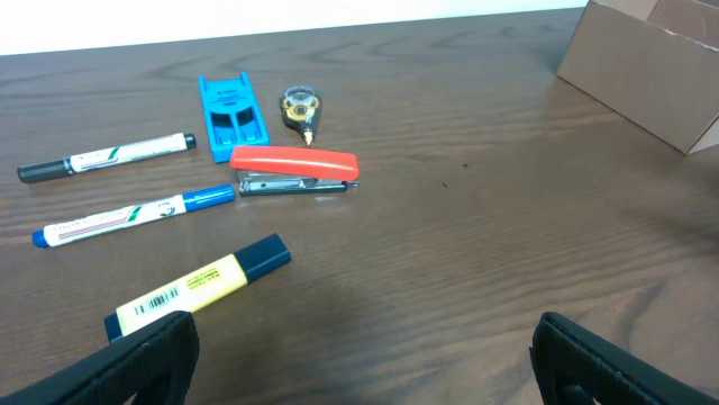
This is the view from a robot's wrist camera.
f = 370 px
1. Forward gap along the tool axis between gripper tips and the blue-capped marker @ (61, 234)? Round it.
Around 15 cm to go.
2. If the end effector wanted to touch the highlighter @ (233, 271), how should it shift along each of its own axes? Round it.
Go 9 cm left, 8 cm down and 13 cm forward.
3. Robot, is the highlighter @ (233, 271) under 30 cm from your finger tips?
Yes
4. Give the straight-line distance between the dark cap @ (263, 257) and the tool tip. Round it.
The gap is 17 cm.
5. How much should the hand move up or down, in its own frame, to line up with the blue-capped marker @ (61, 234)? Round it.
You'd move 6 cm down.
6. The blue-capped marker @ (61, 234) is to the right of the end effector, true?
No
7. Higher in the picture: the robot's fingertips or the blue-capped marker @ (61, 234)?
The blue-capped marker @ (61, 234) is higher in the picture.
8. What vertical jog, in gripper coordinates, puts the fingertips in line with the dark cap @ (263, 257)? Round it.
For the arm to point straight at the dark cap @ (263, 257), its up/down shift in the tool frame is 7 cm down.
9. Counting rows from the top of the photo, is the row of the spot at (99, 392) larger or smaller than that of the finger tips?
The row number is larger for the spot at (99, 392).
